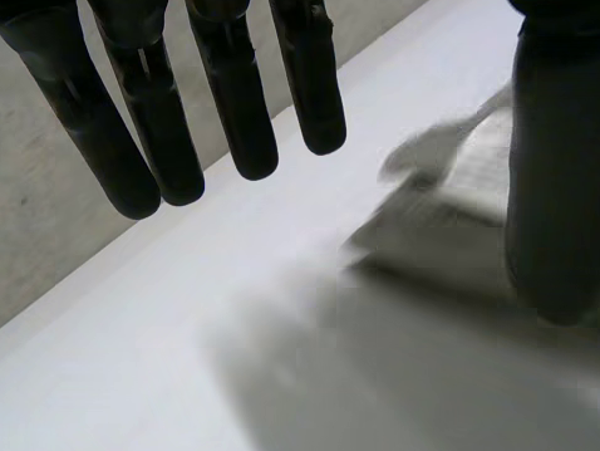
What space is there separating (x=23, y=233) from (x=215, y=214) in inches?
10.72

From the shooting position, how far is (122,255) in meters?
0.52

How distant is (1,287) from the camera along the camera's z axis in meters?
0.57

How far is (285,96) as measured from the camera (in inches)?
26.49

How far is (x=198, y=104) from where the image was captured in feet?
2.07

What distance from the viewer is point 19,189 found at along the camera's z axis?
56.5cm

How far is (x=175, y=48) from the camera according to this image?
609 millimetres

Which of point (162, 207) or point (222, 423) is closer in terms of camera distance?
point (222, 423)

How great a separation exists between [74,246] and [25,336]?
0.14 metres

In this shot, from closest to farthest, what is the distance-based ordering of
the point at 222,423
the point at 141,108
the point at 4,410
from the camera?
the point at 141,108 < the point at 222,423 < the point at 4,410

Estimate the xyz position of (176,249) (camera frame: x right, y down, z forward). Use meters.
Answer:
(-0.109, 0.021, 0.435)

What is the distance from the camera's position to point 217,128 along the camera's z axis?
0.65m

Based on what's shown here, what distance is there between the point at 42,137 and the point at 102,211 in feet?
0.35

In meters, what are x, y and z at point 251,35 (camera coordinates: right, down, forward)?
(-0.062, -0.243, 0.644)

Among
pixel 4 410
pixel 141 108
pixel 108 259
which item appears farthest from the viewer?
pixel 108 259

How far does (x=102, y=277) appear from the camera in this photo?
0.49m

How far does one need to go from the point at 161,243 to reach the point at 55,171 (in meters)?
0.20

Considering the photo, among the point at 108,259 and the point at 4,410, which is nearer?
the point at 4,410

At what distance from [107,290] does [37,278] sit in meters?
0.20

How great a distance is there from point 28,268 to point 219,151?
272 mm

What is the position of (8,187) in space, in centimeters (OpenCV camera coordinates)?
(-33.3, -4.3, 56.0)

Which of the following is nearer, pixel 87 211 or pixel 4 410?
pixel 4 410

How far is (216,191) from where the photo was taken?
0.52 metres
